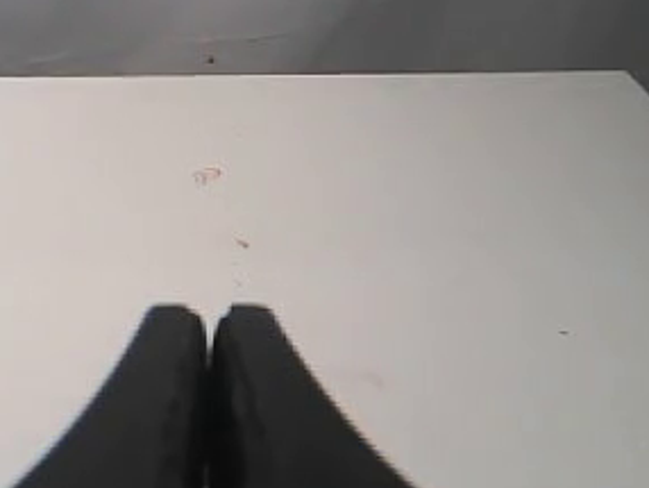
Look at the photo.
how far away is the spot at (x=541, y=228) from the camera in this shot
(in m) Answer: ~0.569 m.
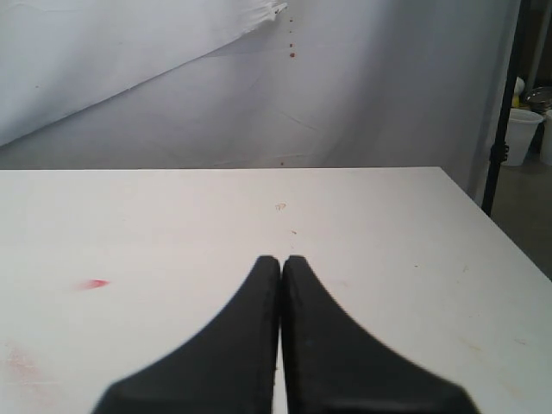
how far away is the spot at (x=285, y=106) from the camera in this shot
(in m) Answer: ~0.957 m.
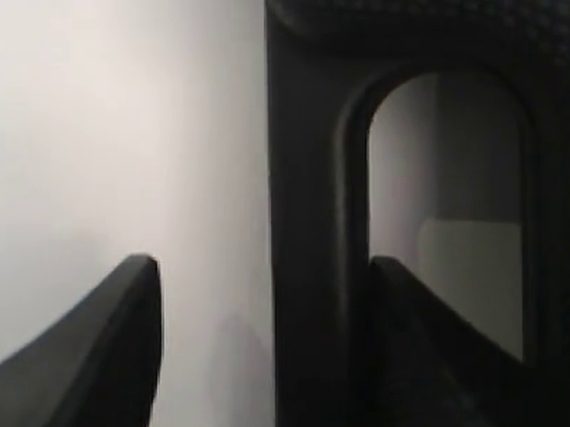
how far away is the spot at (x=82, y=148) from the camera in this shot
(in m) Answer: ~0.157 m.
